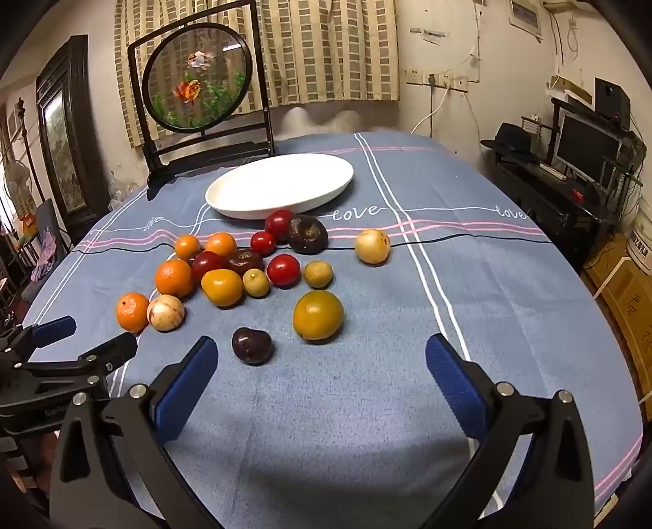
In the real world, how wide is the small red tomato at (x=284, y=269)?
roughly 3 centimeters
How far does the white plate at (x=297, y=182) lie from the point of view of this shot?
roughly 44 centimeters
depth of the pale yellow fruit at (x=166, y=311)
roughly 21 centimeters
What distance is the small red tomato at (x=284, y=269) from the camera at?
roughly 24 centimeters
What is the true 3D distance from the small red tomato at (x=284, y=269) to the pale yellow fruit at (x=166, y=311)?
roughly 13 centimeters
